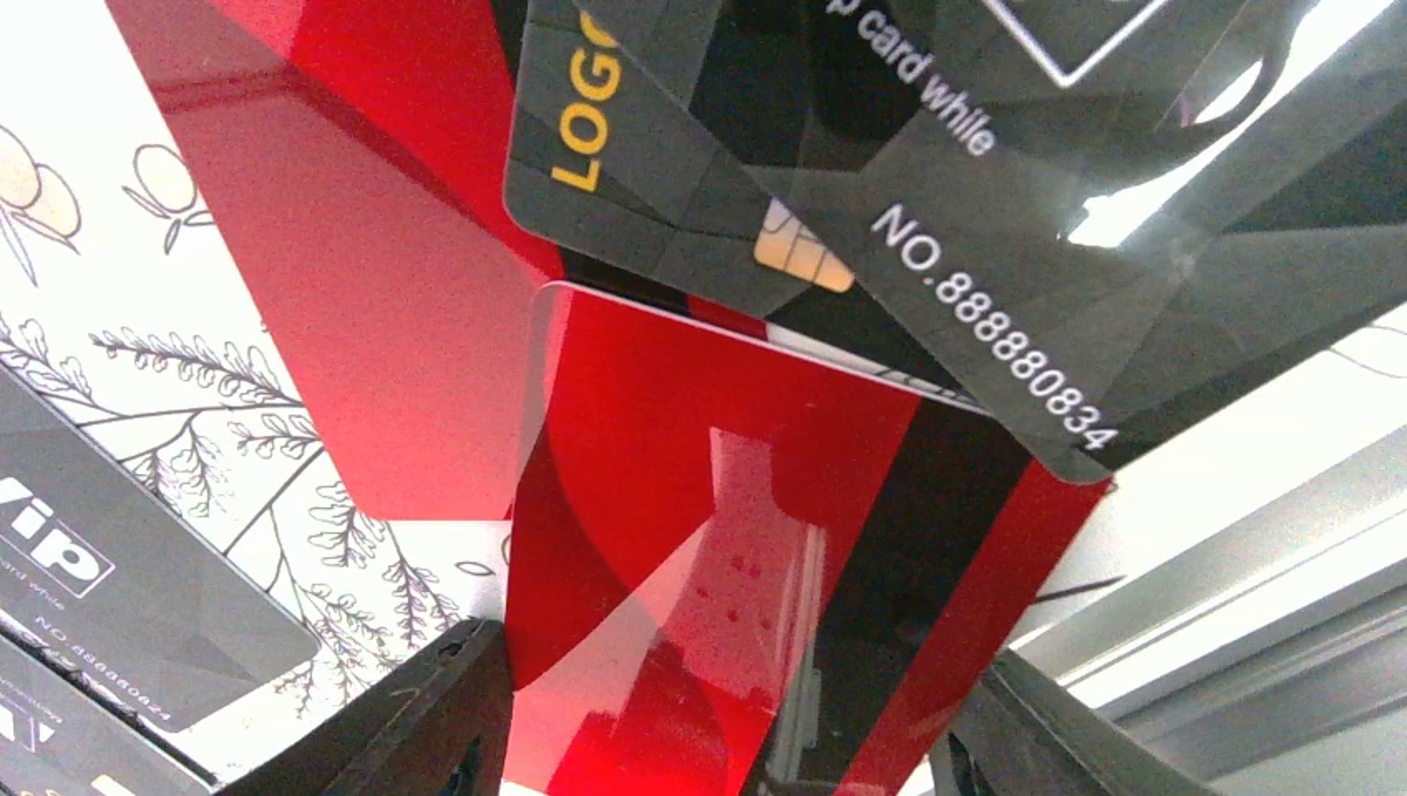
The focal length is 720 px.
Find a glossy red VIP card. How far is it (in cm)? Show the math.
Position in the image: (793, 529)
Opposite edges: (515, 525), (983, 667)
Span in the image = sqrt((983 - 515)**2 + (667 - 525)**2) = 489 px
Real span ~ 5.3 cm
Depth = focal length * real span / span in the image = 720 * 5.3 / 489 = 7.8 cm
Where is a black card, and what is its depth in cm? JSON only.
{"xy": [1097, 178], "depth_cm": 5.1}
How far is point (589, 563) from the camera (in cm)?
8.2
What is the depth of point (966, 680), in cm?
7.7
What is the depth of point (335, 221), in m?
0.068
